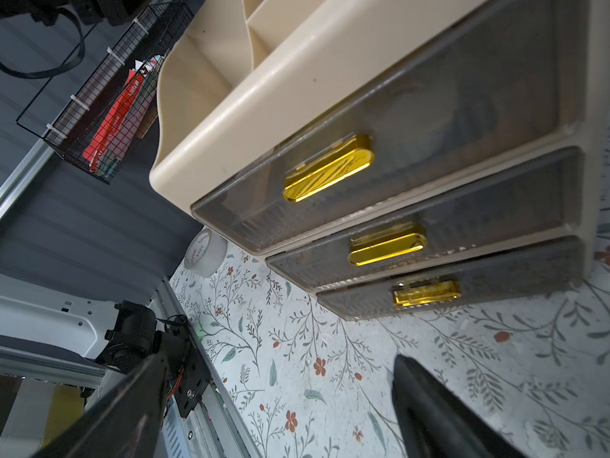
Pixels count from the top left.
Tell me the distance between the spot at column 530, row 183 and the drawers near column 442, row 131. -> about 56 mm
Tell me the distance between the spot at column 199, row 103 and the spot at column 304, row 26. -> about 152 mm
Tell me the distance between the spot at column 416, row 135 and the spot at column 550, row 334. -> about 201 mm
Tell me the distance between the spot at column 45, row 235 and the spot at column 334, row 276. -> about 667 mm
please estimate depth for the drawers near column 442, row 131 -> about 117 mm
